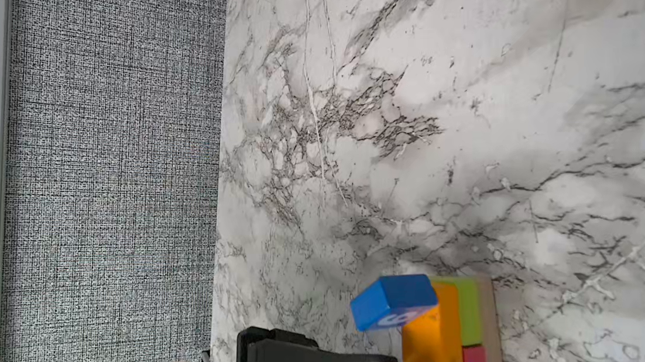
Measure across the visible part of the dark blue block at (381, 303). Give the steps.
Actual span ~ 4.0 cm
Edges: (352, 309), (434, 293)
Span in the image = sqrt((434 - 352)**2 + (309 - 293)**2) = 84 px
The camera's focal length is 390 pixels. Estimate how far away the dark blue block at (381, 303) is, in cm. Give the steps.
Depth = focal length * actual span / span in the image = 390 * 4.0 / 84 = 18.6 cm
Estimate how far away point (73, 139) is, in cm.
72.9
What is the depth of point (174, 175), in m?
0.799
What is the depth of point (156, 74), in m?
0.781
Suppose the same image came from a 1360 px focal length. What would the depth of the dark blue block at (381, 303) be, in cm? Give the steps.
Depth = focal length * actual span / span in the image = 1360 * 4.0 / 84 = 64.8 cm
